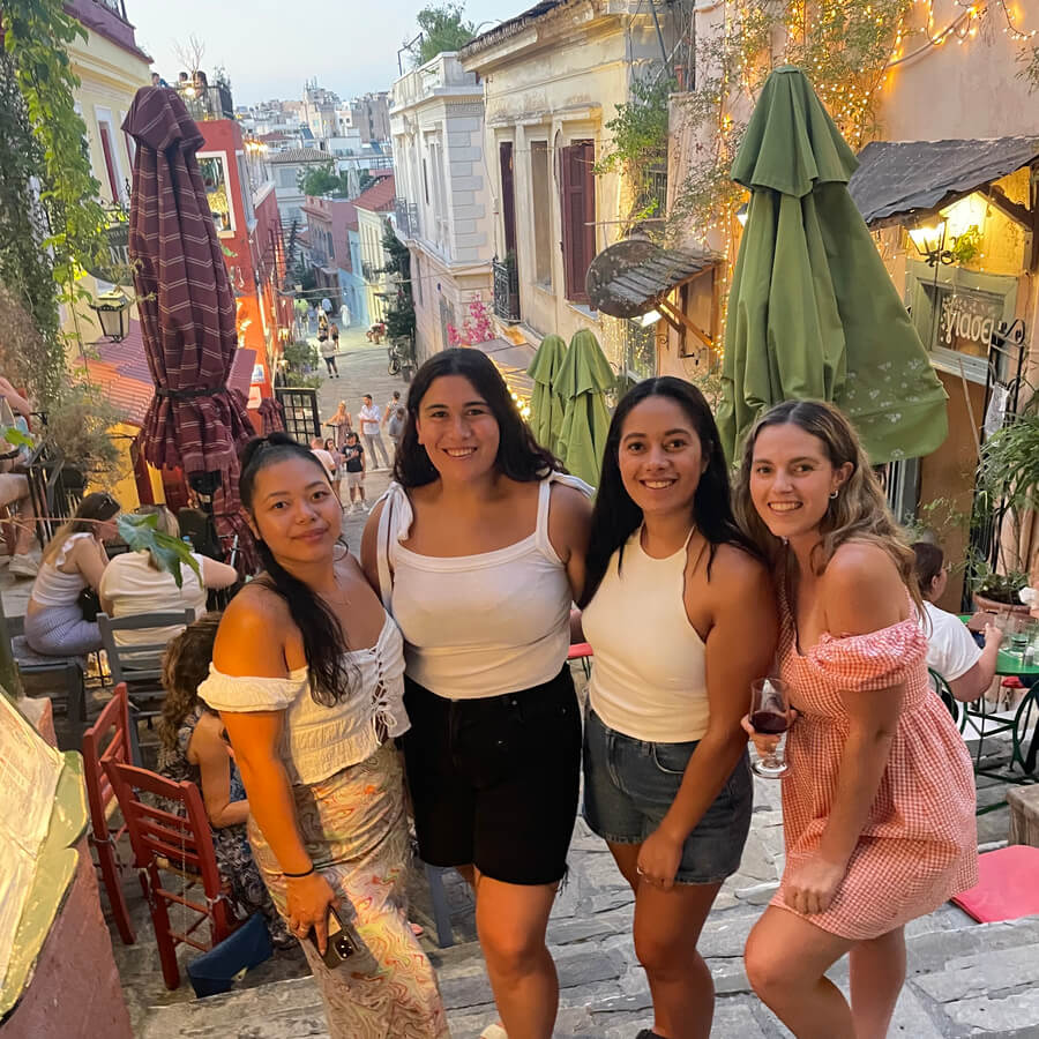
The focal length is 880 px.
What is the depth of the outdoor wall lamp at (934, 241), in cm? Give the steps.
Edge pixels: (933, 217), (945, 265)
Real size ≈ 27.7 cm
Size in pixels = √((945 − 933)² + (265 − 217)²) = 49 px
Distance = focal length × real size / size in pixels = 880 × 27.7 / 49 = 497.5 cm
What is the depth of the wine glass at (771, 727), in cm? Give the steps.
Edge pixels: (769, 677), (769, 778)
Real size ≈ 19.1 cm
Size in pixels = 778 − 677 = 101 px
Distance = focal length × real size / size in pixels = 880 × 19.1 / 101 = 166.4 cm
